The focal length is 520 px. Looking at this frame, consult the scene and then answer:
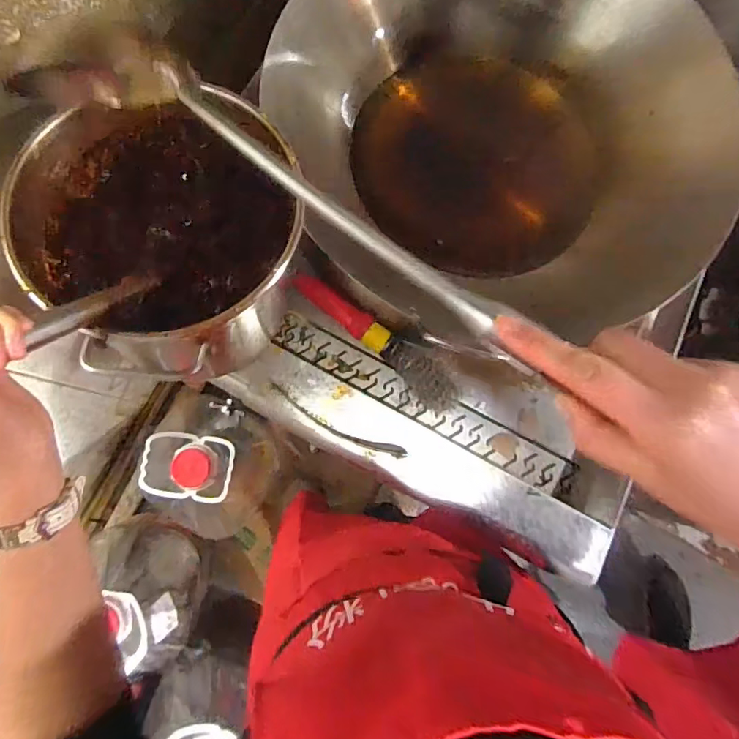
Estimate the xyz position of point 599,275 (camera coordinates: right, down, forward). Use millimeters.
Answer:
(264, -119, 645)

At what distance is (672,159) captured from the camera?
2.126 feet

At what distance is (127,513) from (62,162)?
1.079 meters

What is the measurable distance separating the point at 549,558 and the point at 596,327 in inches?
11.12

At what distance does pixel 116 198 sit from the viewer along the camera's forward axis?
48.4 centimetres

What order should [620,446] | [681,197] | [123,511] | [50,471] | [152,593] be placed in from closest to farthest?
1. [620,446]
2. [50,471]
3. [681,197]
4. [152,593]
5. [123,511]

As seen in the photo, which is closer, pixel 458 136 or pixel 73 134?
pixel 73 134

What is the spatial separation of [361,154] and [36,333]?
51.9 centimetres

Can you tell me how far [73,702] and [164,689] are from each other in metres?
0.792

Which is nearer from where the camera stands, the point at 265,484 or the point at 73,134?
the point at 73,134

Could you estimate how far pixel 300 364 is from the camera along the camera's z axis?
681mm

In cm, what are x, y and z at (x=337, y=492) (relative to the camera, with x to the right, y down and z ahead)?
(-10.0, 30.5, 144.2)

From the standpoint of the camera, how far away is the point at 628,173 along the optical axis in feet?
2.225

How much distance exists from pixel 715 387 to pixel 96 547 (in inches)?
42.39

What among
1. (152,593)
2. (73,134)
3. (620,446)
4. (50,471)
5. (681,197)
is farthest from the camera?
(152,593)

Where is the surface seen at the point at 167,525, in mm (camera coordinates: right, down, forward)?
(-445, 324, 1140)

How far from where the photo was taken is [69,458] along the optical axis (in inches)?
42.79

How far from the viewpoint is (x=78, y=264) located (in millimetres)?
467

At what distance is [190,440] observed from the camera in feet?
3.321

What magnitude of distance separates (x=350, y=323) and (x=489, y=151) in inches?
11.96

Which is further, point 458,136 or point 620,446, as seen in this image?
point 458,136

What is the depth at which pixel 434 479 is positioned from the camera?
691 mm

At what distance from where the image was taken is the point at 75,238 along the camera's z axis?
0.465 meters
